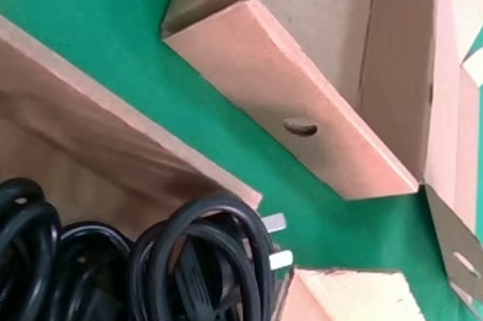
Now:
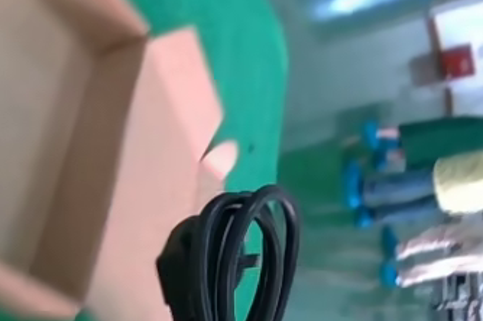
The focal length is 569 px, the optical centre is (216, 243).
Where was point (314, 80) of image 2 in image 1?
hidden
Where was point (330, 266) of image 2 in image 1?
out of view
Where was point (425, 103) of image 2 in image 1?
out of view
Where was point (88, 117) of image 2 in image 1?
[385, 4]
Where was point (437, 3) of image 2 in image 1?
out of view
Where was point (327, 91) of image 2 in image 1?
out of view
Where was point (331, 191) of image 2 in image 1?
out of view
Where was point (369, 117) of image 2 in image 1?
out of view
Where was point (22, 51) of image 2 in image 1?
out of view
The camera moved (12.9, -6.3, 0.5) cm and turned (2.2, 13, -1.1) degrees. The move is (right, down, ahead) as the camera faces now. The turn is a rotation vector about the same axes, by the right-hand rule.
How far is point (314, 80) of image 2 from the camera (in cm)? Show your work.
In image 1: hidden, so can't triangulate
Depth: about 323.0 cm
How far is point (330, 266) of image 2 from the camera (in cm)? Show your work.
In image 1: out of view, so can't triangulate
Depth: about 296.8 cm
